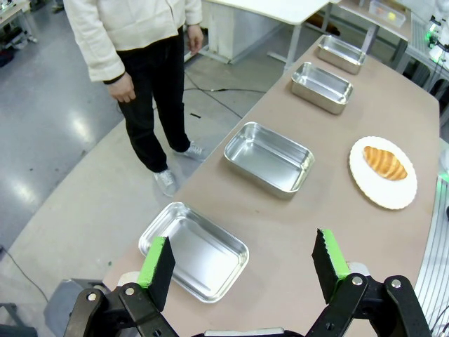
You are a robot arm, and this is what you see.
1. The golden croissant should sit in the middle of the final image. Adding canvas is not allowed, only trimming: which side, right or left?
Left.
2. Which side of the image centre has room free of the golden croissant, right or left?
Left.
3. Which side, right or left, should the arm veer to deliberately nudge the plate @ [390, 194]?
Right.
